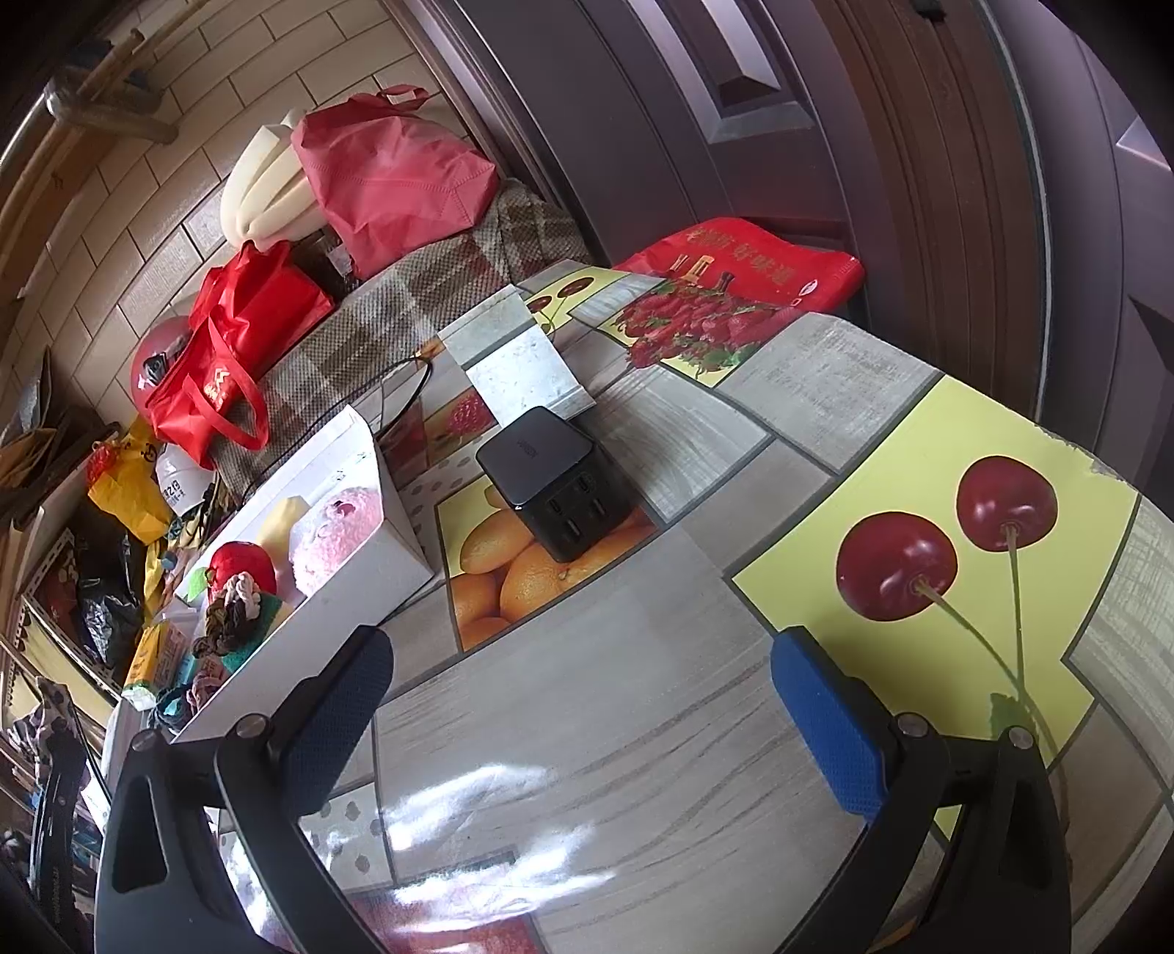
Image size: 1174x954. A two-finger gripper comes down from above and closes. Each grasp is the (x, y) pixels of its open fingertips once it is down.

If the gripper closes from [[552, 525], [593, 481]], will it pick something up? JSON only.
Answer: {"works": false, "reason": "too_narrow"}

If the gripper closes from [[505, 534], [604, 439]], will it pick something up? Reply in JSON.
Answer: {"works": true}

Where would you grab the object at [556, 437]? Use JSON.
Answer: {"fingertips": [[503, 532], [610, 443]]}

